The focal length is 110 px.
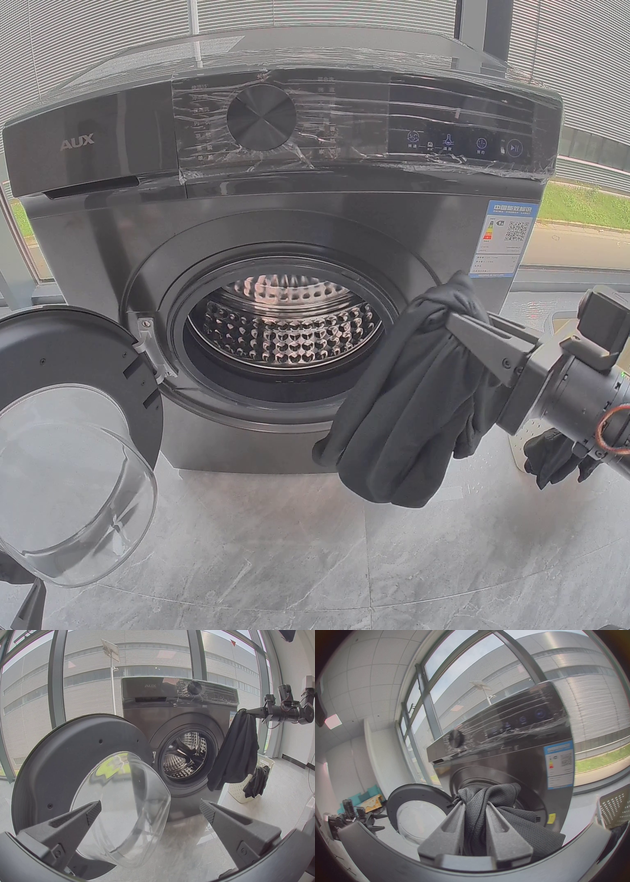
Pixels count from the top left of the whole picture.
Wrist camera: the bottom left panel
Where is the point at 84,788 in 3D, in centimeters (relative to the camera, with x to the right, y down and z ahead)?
(-12.2, 5.7, 15.0)

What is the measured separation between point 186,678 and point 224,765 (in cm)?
38.6

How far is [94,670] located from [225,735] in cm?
125.6

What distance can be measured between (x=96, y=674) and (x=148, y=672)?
0.528m

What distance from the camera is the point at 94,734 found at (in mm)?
157

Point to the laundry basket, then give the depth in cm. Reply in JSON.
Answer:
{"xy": [238, 790], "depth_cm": 78.0}

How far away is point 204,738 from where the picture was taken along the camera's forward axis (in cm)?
50.7

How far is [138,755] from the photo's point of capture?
30.9 centimetres

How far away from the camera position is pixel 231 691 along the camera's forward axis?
1.401 ft

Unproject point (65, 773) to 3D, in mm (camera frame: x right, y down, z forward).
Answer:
(-132, 28, 119)

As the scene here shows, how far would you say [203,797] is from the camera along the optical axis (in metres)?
0.645

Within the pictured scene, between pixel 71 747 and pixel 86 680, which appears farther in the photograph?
pixel 86 680

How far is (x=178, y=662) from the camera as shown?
2.820 ft

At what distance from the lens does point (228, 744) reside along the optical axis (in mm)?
358

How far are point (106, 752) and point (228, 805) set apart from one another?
1010 millimetres

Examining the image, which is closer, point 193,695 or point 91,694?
point 193,695

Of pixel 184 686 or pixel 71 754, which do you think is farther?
pixel 184 686

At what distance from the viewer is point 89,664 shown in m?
0.691
